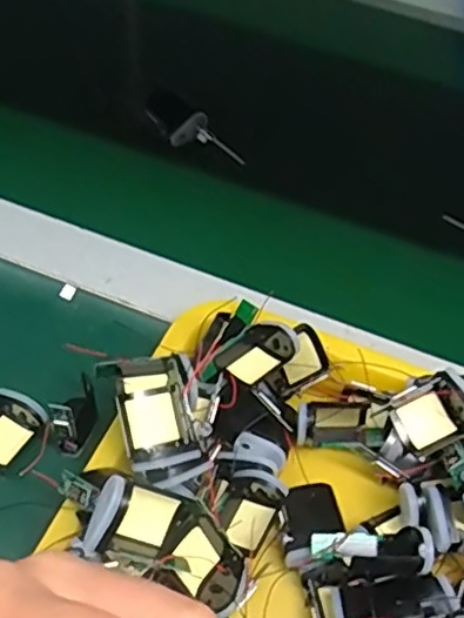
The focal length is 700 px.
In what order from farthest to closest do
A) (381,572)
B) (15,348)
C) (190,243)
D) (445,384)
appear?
(190,243) → (15,348) → (445,384) → (381,572)

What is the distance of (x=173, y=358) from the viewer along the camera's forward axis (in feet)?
1.289

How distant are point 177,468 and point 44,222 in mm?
252

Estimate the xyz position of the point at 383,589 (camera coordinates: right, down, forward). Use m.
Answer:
(0.075, 0.139, 0.334)

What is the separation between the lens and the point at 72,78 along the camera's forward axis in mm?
840

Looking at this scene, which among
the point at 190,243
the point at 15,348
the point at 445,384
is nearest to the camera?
the point at 445,384

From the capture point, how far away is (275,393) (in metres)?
0.417

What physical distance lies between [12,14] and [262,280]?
0.485 metres

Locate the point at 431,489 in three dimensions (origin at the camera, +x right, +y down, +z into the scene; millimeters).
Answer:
(106, 96, 364)

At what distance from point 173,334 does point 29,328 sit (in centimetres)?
10.6

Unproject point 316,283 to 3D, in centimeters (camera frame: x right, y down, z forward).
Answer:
(6.8, -1.9, 57.1)

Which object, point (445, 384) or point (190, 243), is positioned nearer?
point (445, 384)

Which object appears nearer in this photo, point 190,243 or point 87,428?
point 87,428

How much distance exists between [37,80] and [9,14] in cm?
7.6

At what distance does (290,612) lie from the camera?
1.100 feet

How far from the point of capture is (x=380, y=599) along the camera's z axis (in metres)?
0.331

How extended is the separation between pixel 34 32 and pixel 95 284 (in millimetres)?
487

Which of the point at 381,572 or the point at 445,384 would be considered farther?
the point at 445,384

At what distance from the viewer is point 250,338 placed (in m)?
0.416

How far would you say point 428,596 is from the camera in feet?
1.071

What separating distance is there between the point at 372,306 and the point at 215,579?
28.2 centimetres

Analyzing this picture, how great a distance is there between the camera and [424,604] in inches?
12.80

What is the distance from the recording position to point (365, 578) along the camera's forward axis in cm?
34.1
